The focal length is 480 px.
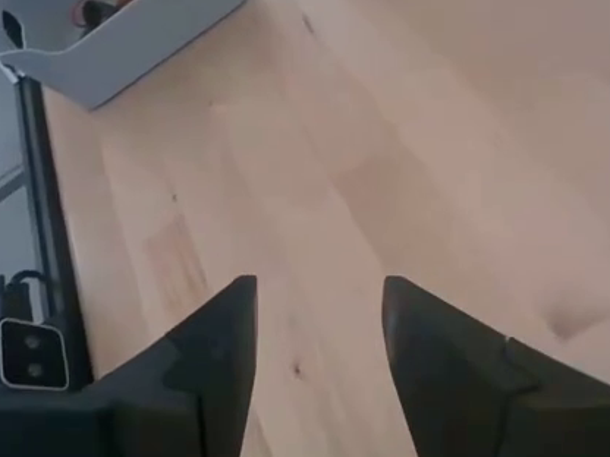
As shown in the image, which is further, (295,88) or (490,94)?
(295,88)

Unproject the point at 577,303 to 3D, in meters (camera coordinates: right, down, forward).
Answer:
(0.115, 0.032, 0.210)

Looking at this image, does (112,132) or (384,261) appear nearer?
(384,261)

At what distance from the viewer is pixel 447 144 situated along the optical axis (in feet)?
0.854

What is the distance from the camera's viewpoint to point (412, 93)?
11.08 inches

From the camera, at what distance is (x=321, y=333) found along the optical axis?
0.806 feet

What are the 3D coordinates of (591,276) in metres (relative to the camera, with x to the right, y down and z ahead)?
(0.122, 0.020, 0.211)

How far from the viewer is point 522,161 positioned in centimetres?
24.2

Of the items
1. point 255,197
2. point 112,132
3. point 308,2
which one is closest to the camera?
point 255,197

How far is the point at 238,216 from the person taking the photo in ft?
0.965

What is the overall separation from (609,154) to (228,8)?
277mm

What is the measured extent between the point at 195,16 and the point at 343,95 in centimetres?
14.4

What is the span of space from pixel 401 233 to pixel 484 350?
0.590 ft

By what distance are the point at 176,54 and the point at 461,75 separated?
0.223 metres

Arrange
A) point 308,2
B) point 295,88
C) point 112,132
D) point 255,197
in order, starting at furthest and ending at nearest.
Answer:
point 112,132 → point 308,2 → point 295,88 → point 255,197

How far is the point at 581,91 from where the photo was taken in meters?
0.245

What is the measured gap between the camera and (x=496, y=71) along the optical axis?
26.7 centimetres

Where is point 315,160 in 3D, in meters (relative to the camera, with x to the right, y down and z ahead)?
(0.006, -0.041, 0.288)

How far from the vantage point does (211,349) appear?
0.070m

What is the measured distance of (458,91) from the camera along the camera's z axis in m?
0.270

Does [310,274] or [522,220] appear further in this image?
[310,274]

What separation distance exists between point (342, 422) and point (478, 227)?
11.3 cm
